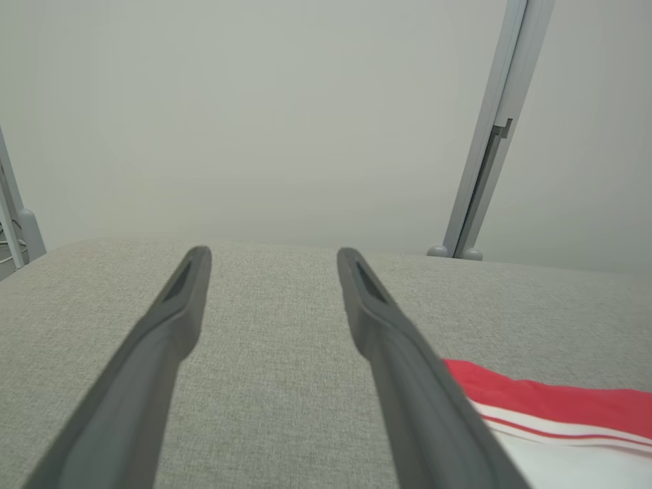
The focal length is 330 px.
Operator: Could you tell me how far apart the spot at pixel (38, 175) and the spot at pixel (162, 366) really are?
Robot: 0.914 metres
Operator: Check whether the distance from the camera to the spot at pixel (399, 219) is below 1 metre. Write 1 for yes and 0 for no.
Robot: 1
Operator: Is the spot at pixel (162, 366) in excess of 0.05 metres from the lens? Write 1 for yes and 0 for no.
Robot: 1
Operator: i need the depth for the spot at pixel (38, 175)
Robot: 0.691 metres
Operator: When you look at this picture and think about how far things are from the camera, which would you say is nearer, the spot at pixel (305, 327) or the spot at pixel (95, 21)?
Robot: the spot at pixel (305, 327)
Operator: How far into the scene is the spot at pixel (506, 193), counting from the camera?
Robot: 0.698 metres
Operator: In this picture, how far from the camera is the spot at pixel (557, 157)?
Robot: 0.662 metres
